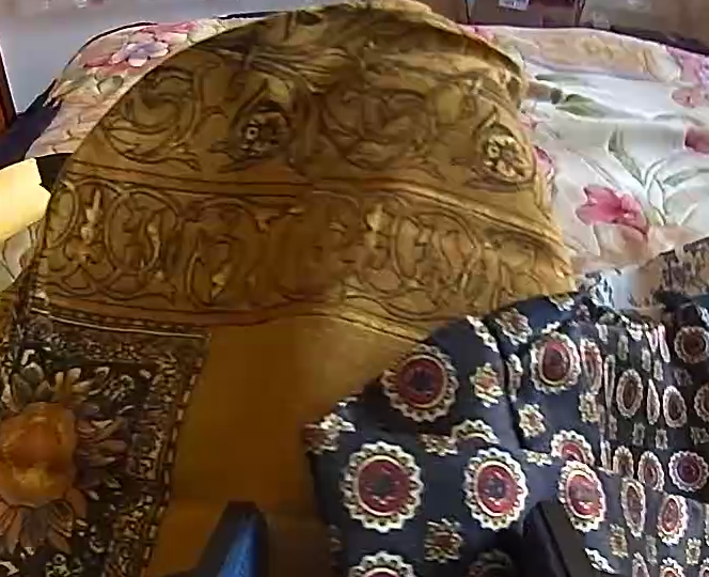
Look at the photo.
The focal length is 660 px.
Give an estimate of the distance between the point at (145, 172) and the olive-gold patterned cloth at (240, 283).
4.2 cm
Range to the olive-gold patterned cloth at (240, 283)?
16.1 cm
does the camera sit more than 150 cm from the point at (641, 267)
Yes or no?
no
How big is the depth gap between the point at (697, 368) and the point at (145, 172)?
3.8 cm
